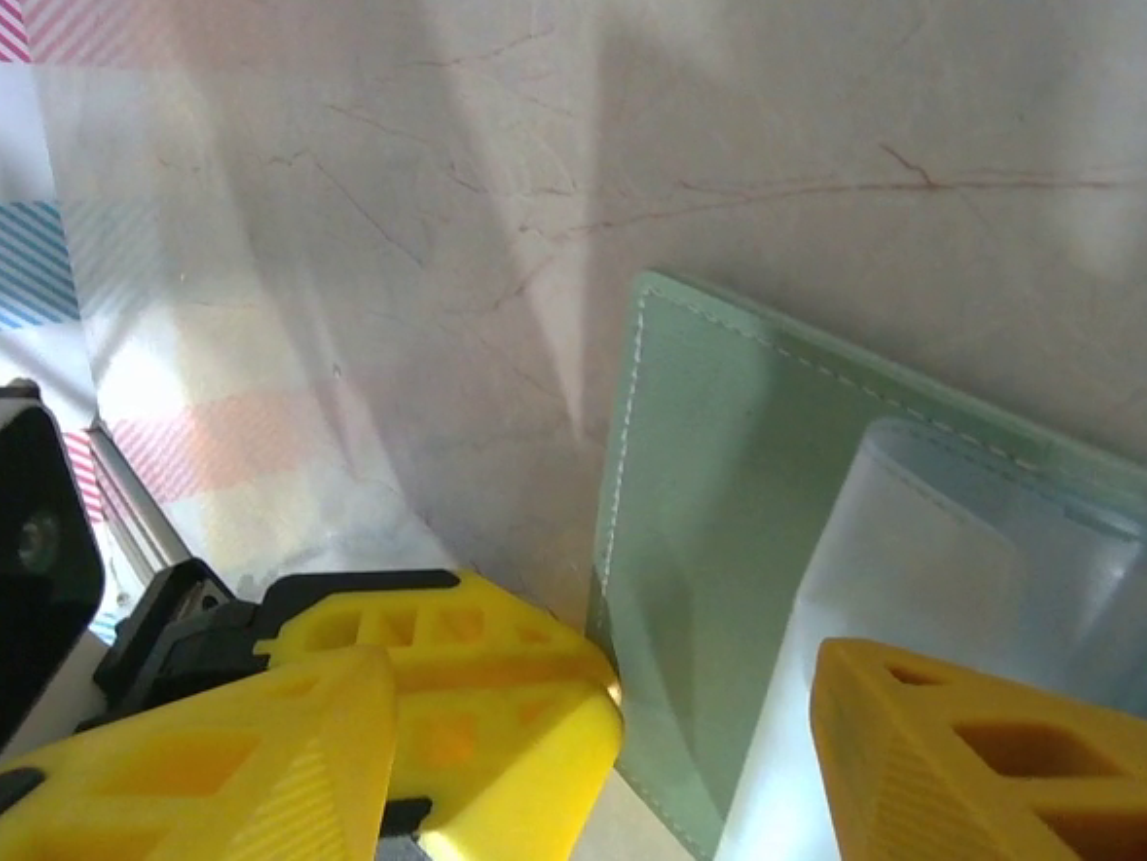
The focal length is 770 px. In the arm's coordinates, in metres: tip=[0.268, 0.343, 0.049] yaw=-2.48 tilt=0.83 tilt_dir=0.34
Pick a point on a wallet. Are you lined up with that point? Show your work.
Wallet: at (725, 491)
Going straight down, the gripper lands at: (771, 587)
Gap right in the image ≈ -0.010 m
Gap up in the image ≈ 0.014 m
Image right, in the arm's axes = (cos(yaw), sin(yaw)) = (cos(-2.48), sin(-2.48)) = (-0.789, -0.614)
Image up, in the arm's axes = (-sin(yaw), cos(yaw)) = (0.614, -0.789)
Move = gap right × image right + gap up × image up = -0.010 × (-0.789, -0.614) + 0.014 × (0.614, -0.789) = (0.016, -0.005) m
Target = tip + move = (0.268, 0.343) + (0.016, -0.005) = (0.284, 0.338) m
Length of the move = √(0.016² + (-0.005)²) = 0.017 m
Lined up (within 0.02 m)? 0.017 < 0.02, so yes
